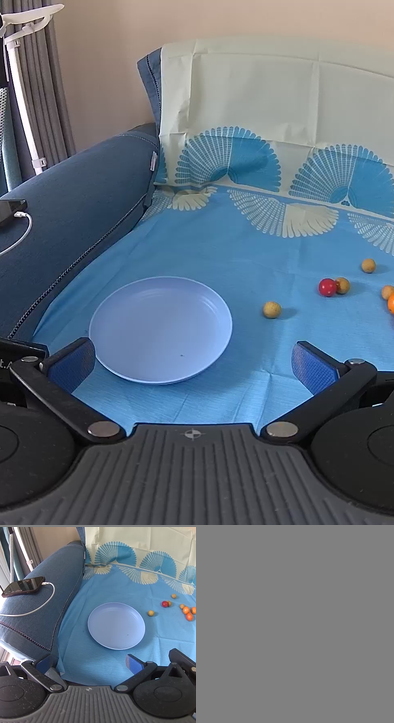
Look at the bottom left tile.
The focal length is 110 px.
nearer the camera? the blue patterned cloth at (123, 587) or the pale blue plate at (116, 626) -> pale blue plate
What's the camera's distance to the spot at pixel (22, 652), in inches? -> 8.5
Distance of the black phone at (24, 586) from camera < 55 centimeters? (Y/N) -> Y
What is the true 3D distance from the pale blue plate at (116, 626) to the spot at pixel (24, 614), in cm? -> 29.3
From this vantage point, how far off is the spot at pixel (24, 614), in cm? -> 22.9
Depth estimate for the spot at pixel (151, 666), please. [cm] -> 8.8
